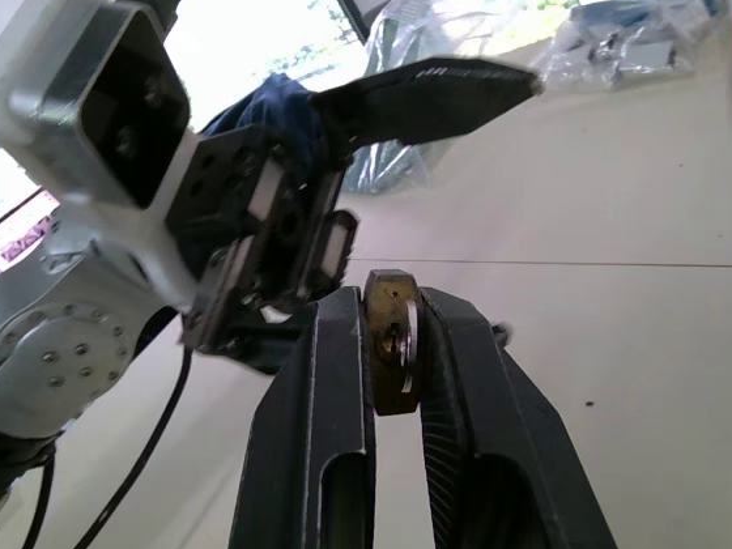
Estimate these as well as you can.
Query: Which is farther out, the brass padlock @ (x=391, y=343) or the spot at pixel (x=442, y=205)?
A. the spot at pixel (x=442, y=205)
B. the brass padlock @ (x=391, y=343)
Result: A. the spot at pixel (x=442, y=205)
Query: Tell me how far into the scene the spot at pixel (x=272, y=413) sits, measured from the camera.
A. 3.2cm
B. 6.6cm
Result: B. 6.6cm
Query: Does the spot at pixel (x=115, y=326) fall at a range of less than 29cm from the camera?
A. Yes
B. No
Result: A. Yes
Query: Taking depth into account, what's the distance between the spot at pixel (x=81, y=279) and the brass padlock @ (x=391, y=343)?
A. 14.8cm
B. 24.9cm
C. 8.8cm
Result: A. 14.8cm
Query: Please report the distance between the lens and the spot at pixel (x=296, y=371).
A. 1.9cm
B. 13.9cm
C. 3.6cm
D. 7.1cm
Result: D. 7.1cm
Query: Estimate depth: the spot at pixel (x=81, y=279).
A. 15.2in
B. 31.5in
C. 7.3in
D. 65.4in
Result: C. 7.3in
